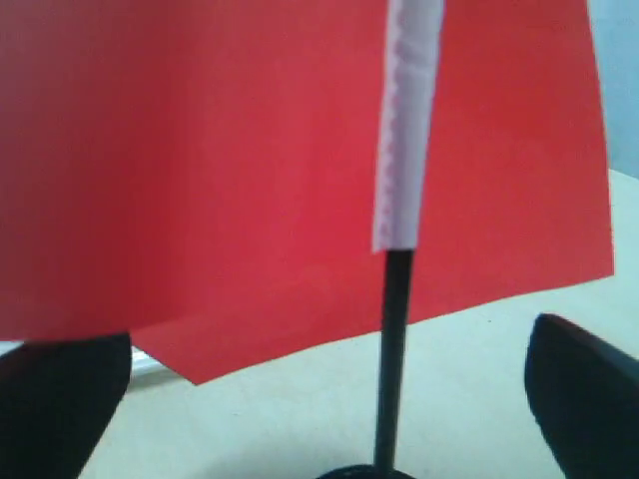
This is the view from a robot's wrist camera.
1. Is the separation between point (571,462) and the camera under 0.05m?
Options: Yes | No
No
2. Is the separation between point (363,422) and the camera under 0.08m?
Options: Yes | No
No
3. Is the separation between point (29,453) and the camera under 0.1m?
Options: Yes | No
Yes
4. Is the separation between point (524,426) and the camera under 0.2m?
Options: Yes | No
Yes
5. Is the separation between point (585,259) and the camera under 0.06m?
Options: Yes | No
No
6. Is the separation between point (544,383) and the camera under 0.2m?
Options: No | Yes
Yes
